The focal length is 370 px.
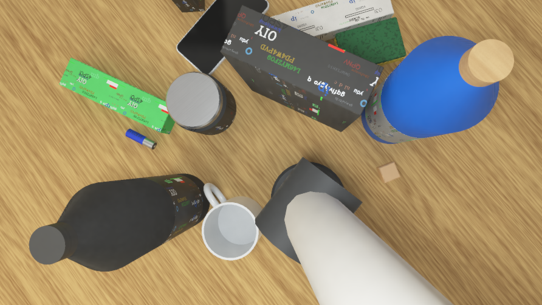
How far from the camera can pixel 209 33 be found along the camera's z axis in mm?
585

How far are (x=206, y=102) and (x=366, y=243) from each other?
315 millimetres

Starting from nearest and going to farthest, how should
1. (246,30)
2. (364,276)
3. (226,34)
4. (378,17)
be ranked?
(364,276)
(246,30)
(378,17)
(226,34)

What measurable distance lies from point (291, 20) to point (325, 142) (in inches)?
7.46

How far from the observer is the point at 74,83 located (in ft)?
1.879

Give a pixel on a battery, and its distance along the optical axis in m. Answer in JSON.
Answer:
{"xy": [141, 139], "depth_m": 0.586}

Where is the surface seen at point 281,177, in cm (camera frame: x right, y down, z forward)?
(1.6, 3.7, 54.2)

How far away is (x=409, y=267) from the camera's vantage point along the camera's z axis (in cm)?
22.1

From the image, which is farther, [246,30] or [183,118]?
[183,118]

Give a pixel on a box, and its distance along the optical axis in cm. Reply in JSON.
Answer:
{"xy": [299, 69], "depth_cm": 36.4}

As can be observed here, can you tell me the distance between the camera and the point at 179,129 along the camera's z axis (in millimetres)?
595

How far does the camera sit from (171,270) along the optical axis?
59.2 centimetres

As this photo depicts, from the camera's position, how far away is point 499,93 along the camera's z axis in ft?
1.793

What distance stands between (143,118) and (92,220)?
27.1 cm

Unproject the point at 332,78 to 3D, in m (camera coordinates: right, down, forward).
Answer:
(0.061, -0.073, 0.360)

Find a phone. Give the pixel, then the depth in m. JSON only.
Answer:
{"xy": [214, 33], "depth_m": 0.584}

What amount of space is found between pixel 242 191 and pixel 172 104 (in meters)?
0.177

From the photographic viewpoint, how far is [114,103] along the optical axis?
56.5cm

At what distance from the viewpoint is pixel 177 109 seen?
495mm

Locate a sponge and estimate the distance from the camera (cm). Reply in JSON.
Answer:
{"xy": [374, 42], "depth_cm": 54.0}

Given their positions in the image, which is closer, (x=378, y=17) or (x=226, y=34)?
(x=378, y=17)
